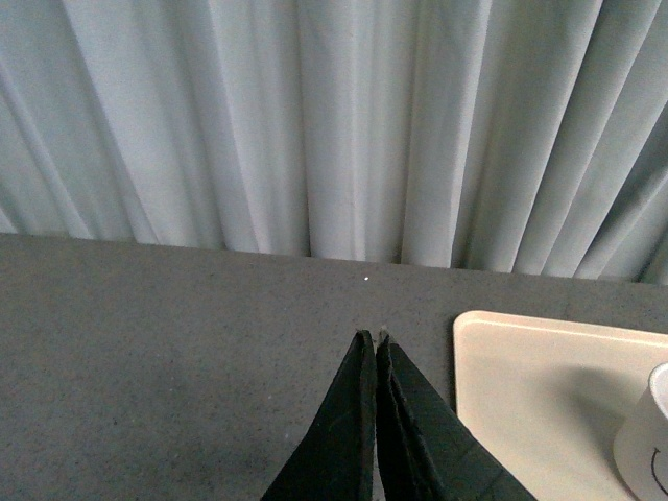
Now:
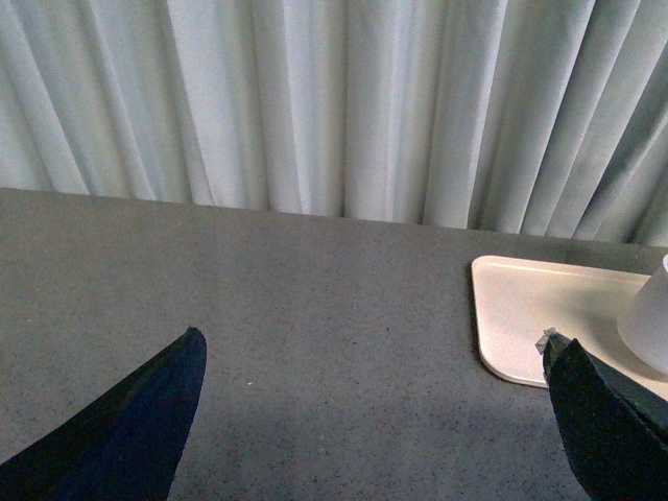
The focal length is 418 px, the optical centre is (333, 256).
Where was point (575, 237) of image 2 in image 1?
[577, 276]
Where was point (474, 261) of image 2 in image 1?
[457, 318]
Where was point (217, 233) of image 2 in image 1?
[156, 283]
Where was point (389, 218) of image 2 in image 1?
[360, 257]
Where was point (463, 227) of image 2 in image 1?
[447, 265]
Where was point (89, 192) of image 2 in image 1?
[17, 230]
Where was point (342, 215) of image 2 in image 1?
[307, 252]
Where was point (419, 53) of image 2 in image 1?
[385, 66]
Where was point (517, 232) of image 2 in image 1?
[509, 270]
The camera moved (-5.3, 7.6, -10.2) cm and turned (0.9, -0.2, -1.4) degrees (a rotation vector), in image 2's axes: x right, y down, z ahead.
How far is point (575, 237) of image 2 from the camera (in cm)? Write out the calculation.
Same point in image 1: (577, 276)
Lens distortion: small
With the camera's turn undone = (577, 276) rotated by (-0.9, 0.2, 1.4) degrees = (579, 289)
Parallax in y = 289 - 237 = 52 px
Pixels from centre = 289 - 256 = 33 px
Depth = (focal length * move down - pixels from centre * move ahead) / parallax = (418 * 7.6 - 33 * (-10.2)) / 52 = (3176.8 - (-336.6)) / 52 = 3513.4 / 52 = 67.6 cm
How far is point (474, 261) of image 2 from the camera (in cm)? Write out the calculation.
Same point in image 1: (457, 318)
Lens distortion: small
With the camera's turn undone = (457, 318) rotated by (-0.9, 0.2, 1.4) degrees = (457, 328)
Parallax in y = 328 - 261 = 67 px
Pixels from centre = 328 - 256 = 72 px
Depth = (focal length * move down - pixels from centre * move ahead) / parallax = (418 * 7.6 - 72 * (-10.2)) / 67 = (3176.8 - (-734.4)) / 67 = 3911.2 / 67 = 58.4 cm
